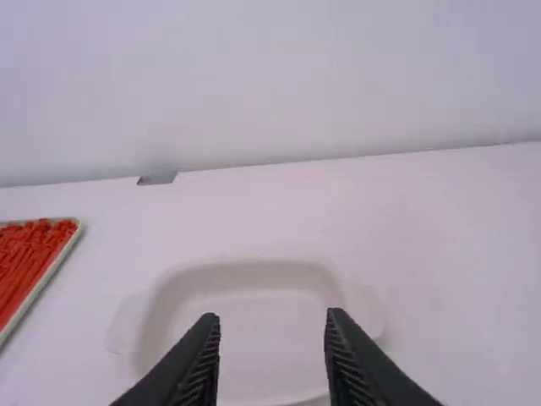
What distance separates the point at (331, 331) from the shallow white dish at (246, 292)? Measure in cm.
28.1

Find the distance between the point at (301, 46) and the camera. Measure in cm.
47.0

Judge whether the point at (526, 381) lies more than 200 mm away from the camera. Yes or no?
Yes

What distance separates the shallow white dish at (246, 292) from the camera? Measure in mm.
357

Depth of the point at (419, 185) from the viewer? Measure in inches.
18.8

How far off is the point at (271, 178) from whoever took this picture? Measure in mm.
536

